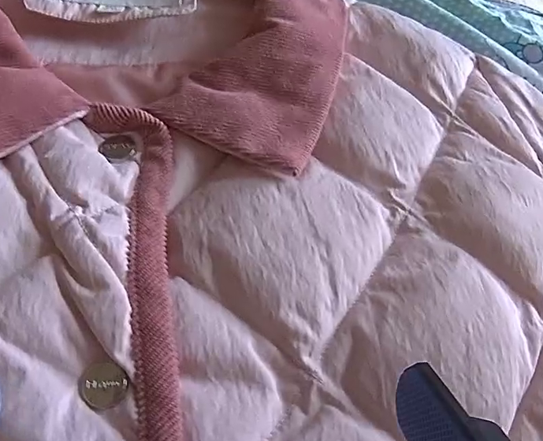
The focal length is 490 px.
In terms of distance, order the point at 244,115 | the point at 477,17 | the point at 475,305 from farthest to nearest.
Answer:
the point at 477,17 > the point at 244,115 > the point at 475,305

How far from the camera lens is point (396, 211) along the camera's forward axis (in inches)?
6.79

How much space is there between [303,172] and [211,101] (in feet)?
0.155

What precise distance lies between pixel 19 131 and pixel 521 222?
0.662 ft

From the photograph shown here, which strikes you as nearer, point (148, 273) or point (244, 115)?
point (148, 273)

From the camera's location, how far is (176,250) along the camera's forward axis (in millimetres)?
155

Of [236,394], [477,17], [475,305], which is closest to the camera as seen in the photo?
[236,394]

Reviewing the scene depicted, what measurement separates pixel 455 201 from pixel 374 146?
38 millimetres

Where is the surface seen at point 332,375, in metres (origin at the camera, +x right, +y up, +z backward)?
(0.018, -0.044, -0.136)

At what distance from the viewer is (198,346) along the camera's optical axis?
0.453ft

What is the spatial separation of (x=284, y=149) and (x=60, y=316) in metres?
0.099

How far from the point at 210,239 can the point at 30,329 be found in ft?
0.210

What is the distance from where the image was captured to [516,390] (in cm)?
14.5

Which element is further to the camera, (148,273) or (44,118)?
(44,118)

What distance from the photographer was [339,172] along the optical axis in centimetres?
17.9

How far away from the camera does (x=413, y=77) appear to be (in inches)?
8.72

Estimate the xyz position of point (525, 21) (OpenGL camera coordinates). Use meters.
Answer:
(0.233, 0.176, -0.367)

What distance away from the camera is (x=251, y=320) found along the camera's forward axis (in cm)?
14.3

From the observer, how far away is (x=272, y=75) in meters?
0.197

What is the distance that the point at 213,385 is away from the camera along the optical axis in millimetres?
132

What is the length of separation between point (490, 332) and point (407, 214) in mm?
52

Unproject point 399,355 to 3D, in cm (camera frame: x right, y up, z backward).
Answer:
(4.1, -4.1, -14.3)
